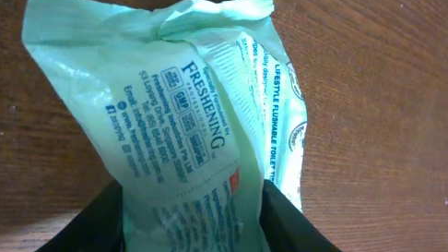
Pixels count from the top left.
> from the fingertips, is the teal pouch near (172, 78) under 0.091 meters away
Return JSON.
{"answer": true}
